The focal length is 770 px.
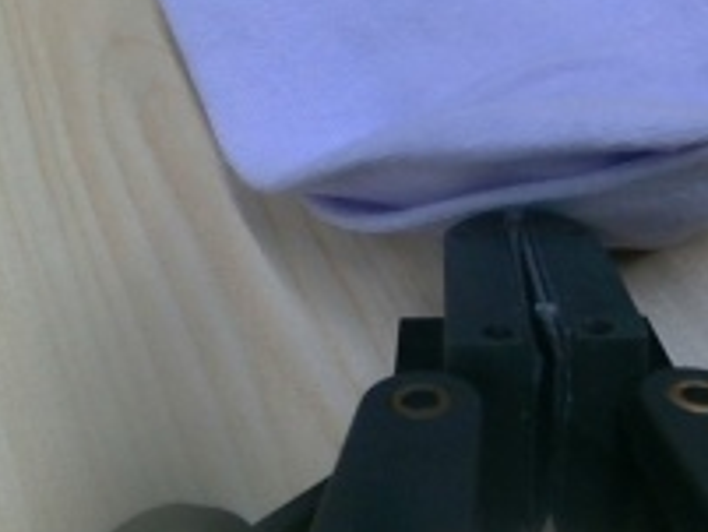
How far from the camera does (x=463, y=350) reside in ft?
0.24

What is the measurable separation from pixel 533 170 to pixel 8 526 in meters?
0.09

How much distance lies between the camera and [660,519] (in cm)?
6.4

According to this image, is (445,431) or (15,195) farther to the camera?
(15,195)

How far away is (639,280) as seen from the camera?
9.9cm

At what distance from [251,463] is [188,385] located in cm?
1.5

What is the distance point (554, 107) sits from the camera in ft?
0.31

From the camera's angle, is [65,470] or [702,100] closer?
[702,100]

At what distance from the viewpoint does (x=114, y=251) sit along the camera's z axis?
128mm

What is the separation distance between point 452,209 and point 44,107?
8.5cm

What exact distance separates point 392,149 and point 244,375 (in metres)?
0.04

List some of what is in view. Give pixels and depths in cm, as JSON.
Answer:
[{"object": "folded sock", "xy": [442, 5], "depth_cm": 11.4}]

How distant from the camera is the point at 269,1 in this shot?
12.4 centimetres

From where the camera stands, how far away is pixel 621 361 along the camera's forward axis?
7.0 cm

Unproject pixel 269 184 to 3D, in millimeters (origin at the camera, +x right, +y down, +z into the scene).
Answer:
(-12, -12, 112)

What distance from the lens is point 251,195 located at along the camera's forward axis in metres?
0.13

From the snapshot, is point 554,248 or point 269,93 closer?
point 554,248

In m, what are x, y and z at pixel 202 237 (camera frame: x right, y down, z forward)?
(-0.024, -0.005, 0.126)
